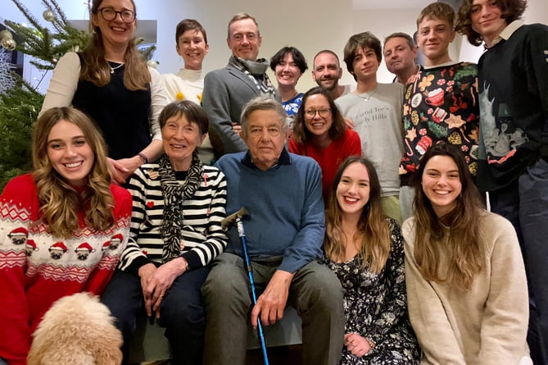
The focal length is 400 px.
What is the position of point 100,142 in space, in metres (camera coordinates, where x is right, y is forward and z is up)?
(-0.77, 1.76, 0.18)

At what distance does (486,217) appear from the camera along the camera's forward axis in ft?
6.27

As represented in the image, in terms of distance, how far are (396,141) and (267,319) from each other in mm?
1445

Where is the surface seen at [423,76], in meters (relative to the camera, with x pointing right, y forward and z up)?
(0.93, 2.48, 0.66)

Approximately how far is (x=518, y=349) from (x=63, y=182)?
205cm

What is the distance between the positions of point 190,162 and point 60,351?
3.55 ft

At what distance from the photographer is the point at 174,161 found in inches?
79.8

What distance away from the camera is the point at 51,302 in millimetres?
1626

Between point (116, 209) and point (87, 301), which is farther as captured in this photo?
point (116, 209)

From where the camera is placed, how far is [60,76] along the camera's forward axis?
6.72ft

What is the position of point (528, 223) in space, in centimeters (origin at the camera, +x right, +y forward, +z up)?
(124, 194, -20)

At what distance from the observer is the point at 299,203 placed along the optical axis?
2.13 m

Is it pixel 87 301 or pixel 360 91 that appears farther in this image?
pixel 360 91

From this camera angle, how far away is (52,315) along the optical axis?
1.26 meters

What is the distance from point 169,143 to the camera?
1992 millimetres

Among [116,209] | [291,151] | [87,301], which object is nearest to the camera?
[87,301]

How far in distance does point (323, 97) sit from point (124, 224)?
1425 mm

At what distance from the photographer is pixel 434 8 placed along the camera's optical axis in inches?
97.7

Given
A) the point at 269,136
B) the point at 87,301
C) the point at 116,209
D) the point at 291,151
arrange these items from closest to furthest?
the point at 87,301, the point at 116,209, the point at 269,136, the point at 291,151

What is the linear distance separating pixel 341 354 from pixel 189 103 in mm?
1415

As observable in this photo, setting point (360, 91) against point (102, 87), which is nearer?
point (102, 87)

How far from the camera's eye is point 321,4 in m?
4.82

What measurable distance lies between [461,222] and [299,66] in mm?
1946
